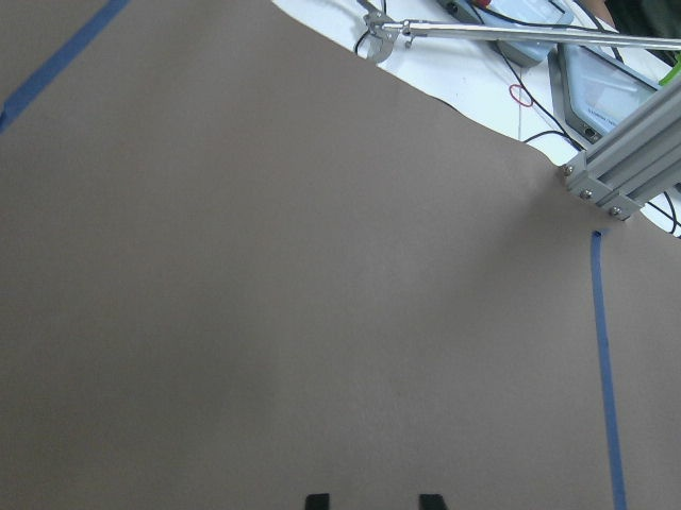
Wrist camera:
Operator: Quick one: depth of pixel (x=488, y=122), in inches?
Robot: 25.1 in
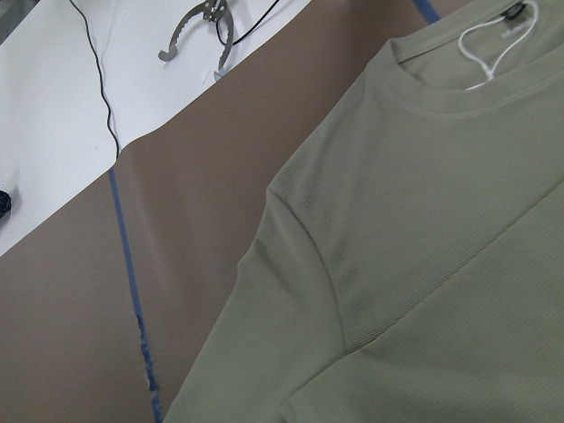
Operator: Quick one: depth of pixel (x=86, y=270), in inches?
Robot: 20.6 in
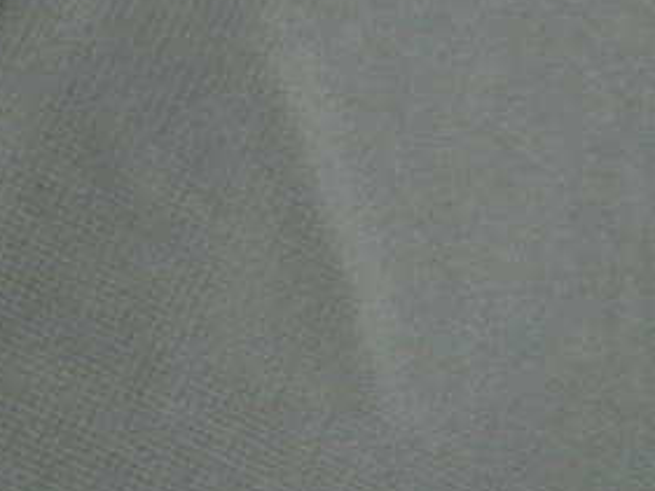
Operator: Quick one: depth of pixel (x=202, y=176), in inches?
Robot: 7.9 in
